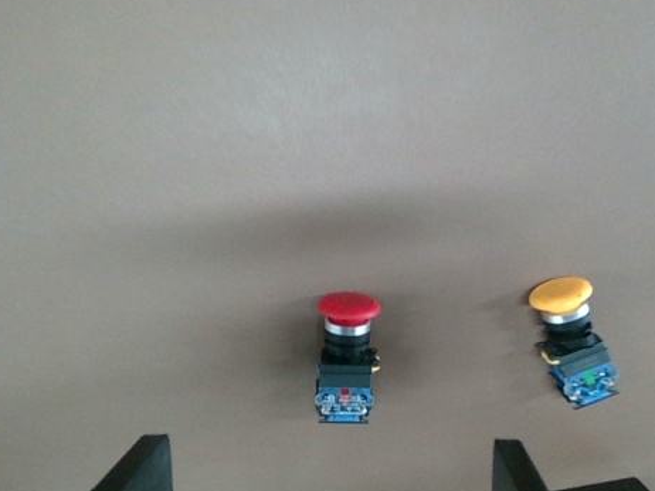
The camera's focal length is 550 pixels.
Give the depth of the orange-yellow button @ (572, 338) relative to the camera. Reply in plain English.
The orange-yellow button @ (572, 338) is at a depth of 33.8cm.
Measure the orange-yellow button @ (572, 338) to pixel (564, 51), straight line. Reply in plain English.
The 3D distance between the orange-yellow button @ (572, 338) and pixel (564, 51) comes to 18.1cm.
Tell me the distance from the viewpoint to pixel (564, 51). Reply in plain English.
The distance from the camera to pixel (564, 51) comes out to 33.3cm.
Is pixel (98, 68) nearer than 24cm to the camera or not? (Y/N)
N.
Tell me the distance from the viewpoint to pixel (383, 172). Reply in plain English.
From where the picture was taken, pixel (383, 172) is about 34.7cm away.
